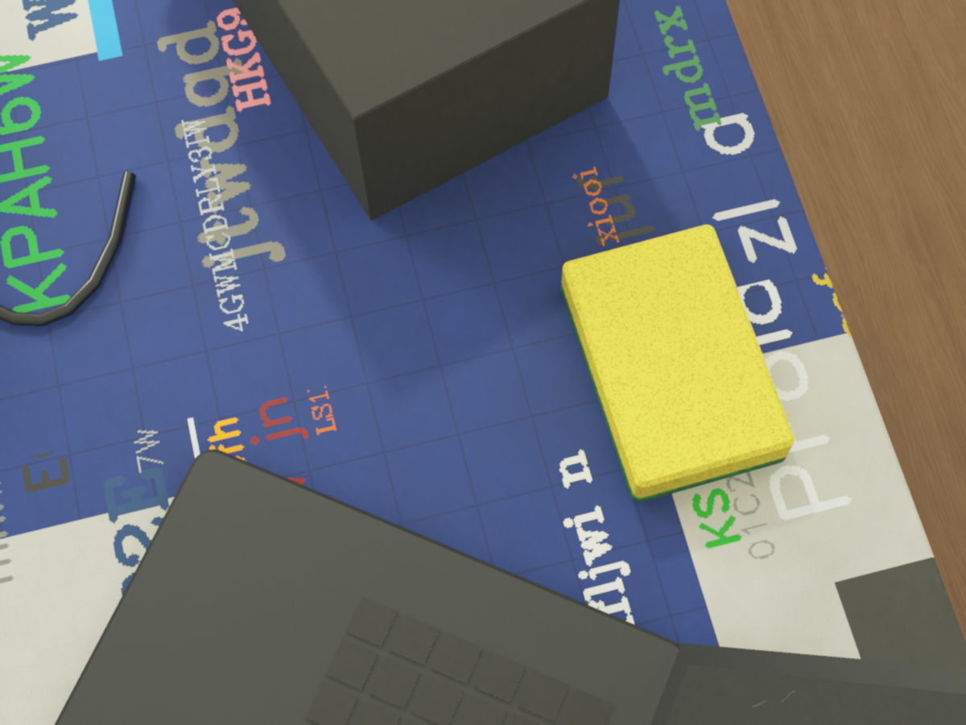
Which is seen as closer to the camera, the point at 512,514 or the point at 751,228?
the point at 512,514

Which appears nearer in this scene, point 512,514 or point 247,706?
point 247,706

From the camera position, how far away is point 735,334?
66.0cm

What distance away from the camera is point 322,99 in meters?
0.667

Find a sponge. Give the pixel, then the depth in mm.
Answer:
[674, 363], 655 mm

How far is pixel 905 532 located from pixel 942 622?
0.040m

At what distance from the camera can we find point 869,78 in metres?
1.608

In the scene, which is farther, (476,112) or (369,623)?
(476,112)

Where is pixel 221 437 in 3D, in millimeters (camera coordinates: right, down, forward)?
(-114, 33, 671)

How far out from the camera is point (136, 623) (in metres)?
0.629

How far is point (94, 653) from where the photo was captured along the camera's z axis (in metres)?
0.625

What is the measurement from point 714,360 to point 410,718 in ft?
0.645

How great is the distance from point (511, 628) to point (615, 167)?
227mm

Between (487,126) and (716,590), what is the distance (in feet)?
0.752

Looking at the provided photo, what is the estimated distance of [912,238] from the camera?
1.538 meters

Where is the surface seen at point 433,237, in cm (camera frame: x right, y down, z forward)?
(-2.3, -5.8, 70.6)

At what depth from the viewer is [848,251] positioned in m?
1.533

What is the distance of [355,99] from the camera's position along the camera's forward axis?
0.629 m
